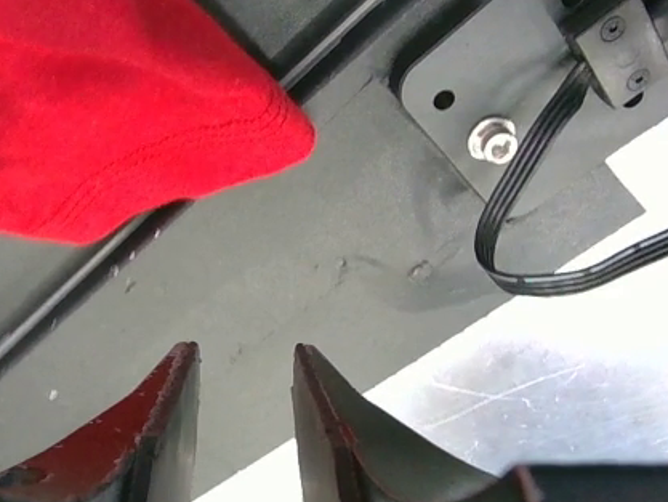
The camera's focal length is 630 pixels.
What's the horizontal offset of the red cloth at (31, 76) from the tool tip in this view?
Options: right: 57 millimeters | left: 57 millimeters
left: 57 millimeters

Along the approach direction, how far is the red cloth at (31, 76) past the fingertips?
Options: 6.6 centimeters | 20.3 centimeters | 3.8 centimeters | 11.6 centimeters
6.6 centimeters

